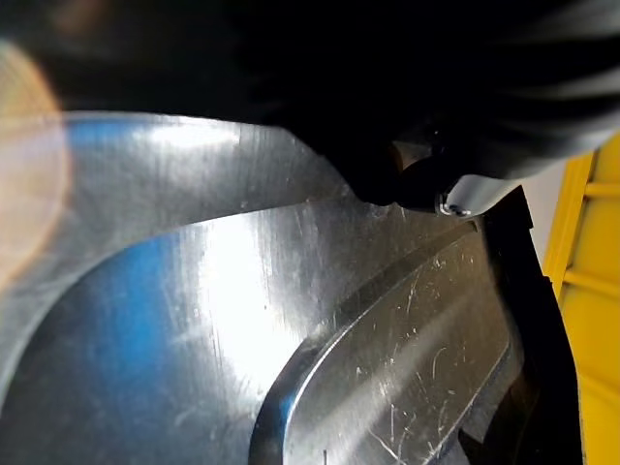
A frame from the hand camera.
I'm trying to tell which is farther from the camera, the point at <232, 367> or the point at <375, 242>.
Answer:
The point at <375, 242>.
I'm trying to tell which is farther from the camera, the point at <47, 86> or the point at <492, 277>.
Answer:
The point at <492, 277>.
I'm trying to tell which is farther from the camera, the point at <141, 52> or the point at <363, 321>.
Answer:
The point at <363, 321>.
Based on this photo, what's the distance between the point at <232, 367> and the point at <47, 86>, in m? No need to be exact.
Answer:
About 0.06 m.
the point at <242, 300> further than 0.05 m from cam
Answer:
Yes.
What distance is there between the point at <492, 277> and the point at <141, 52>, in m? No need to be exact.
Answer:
About 0.17 m.
